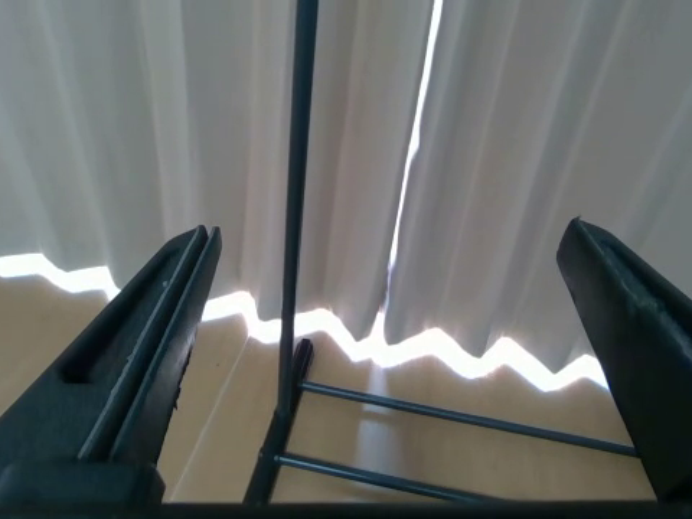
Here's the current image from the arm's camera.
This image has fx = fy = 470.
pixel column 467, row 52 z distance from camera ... 26.9 in
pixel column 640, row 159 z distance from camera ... 28.2 in
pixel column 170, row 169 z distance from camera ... 36.2 in
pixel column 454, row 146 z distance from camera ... 30.5 in
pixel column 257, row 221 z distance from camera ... 36.4 in
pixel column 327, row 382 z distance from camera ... 37.5 in
